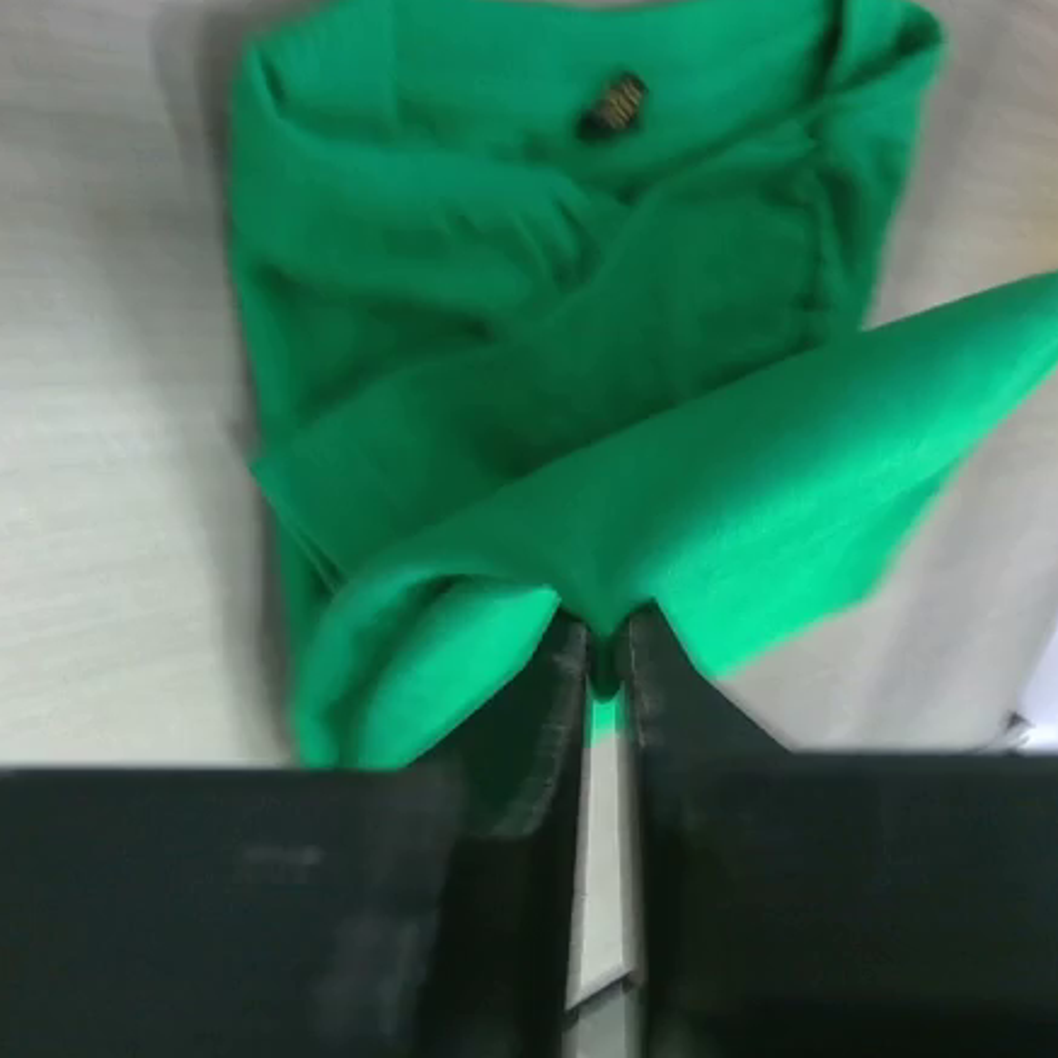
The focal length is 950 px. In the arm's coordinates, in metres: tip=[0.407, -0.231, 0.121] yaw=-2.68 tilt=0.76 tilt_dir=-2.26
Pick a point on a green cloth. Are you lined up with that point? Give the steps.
Green cloth: at (562, 361)
Where the gripper would land, going straight down: (537, 543)
Gap right in the picture ≈ 0.057 m
Gap up in the picture ≈ -0.011 m (measured parallel to the ground, though from here the point appears above the landing spot)
Picture right, in the arm's axes = (cos(yaw), sin(yaw)) = (cos(-2.68), sin(-2.68)) = (-0.895, -0.445)
Picture up, in the arm's axes = (-sin(yaw), cos(yaw)) = (0.445, -0.895)
Move = gap right × picture right + gap up × picture up = 0.057 × (-0.895, -0.445) + (-0.011) × (0.445, -0.895) = (-0.056, -0.016) m
Goal = tip + move = (0.407, -0.231) + (-0.056, -0.016) = (0.351, -0.247) m
Length of the move = √((-0.056)² + (-0.016)²) = 0.058 m
Lined up (within 0.02 m)? 0.058 ≥ 0.02, so no
